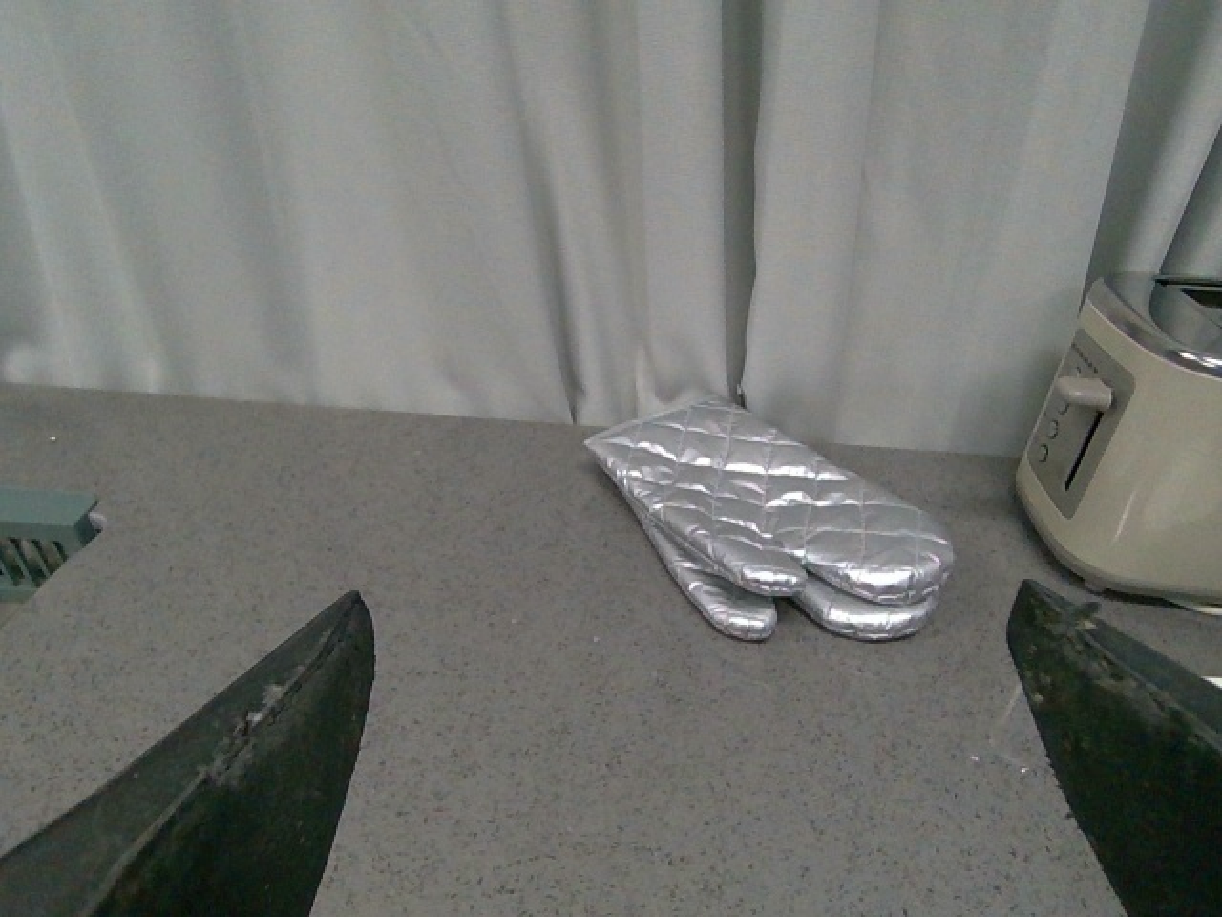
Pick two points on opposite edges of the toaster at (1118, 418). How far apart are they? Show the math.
Real span: about 22.0 cm
Endpoints: (1118, 274), (1118, 589)
Span in pixels = 589 - 274 = 315 px
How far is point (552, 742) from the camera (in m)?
0.418
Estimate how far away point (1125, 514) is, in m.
0.494
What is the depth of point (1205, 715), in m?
0.072
